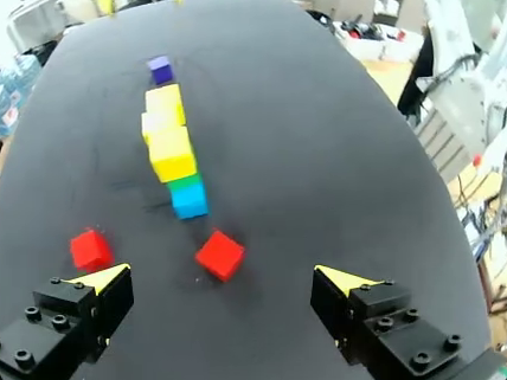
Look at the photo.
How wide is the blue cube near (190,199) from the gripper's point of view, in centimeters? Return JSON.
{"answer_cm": 3.1}
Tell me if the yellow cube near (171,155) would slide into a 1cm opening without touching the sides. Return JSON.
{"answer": false}
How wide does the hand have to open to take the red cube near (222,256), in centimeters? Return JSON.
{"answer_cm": 3.5}
